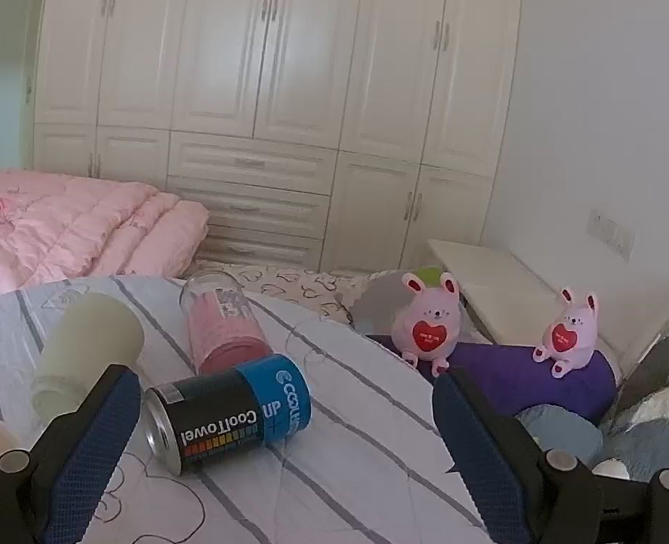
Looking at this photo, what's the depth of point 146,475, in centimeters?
25.9
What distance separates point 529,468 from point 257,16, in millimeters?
2036
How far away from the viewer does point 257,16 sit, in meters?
1.701
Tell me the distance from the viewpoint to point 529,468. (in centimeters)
7.3
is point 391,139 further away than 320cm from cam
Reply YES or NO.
NO
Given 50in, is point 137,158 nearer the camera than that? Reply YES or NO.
NO
